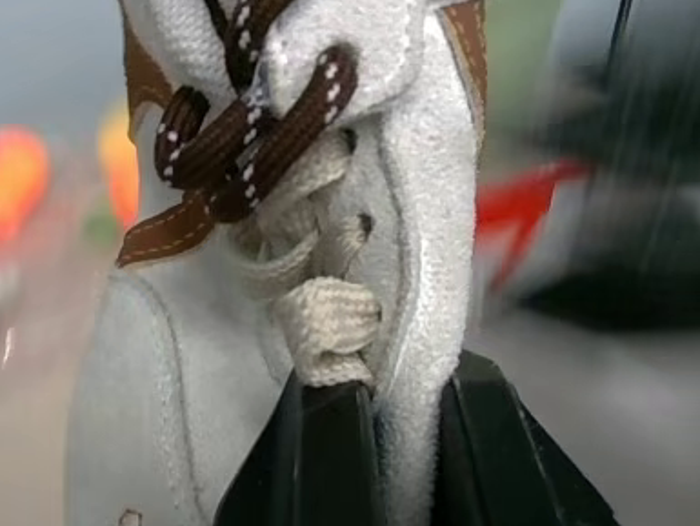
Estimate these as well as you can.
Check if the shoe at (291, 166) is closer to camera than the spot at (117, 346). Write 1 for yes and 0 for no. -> 1
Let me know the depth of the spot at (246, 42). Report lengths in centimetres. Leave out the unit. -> 7.4
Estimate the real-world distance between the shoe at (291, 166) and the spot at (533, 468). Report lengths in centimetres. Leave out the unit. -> 3.9
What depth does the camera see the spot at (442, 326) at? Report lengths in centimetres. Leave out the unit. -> 7.7
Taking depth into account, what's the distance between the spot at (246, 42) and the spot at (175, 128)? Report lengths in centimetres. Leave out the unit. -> 1.5
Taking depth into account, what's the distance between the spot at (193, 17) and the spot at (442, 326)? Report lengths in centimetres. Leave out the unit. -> 4.3
